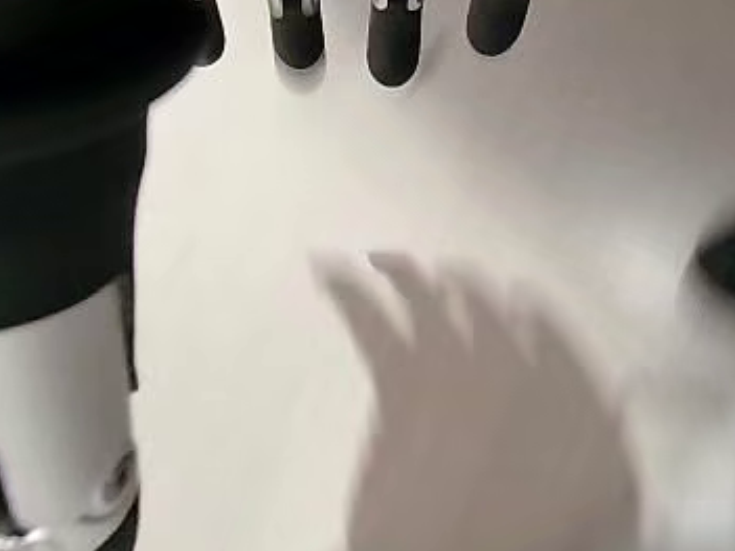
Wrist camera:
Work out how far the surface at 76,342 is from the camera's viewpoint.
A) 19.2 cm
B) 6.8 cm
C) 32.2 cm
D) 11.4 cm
B) 6.8 cm
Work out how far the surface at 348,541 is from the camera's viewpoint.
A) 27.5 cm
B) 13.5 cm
A) 27.5 cm
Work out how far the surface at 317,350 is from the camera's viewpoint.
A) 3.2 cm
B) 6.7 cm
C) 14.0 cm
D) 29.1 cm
D) 29.1 cm
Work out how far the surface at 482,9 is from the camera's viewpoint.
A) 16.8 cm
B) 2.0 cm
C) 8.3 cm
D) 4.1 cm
A) 16.8 cm
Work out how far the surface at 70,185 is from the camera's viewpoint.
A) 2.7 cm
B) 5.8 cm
B) 5.8 cm
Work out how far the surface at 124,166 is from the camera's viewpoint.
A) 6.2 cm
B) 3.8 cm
A) 6.2 cm
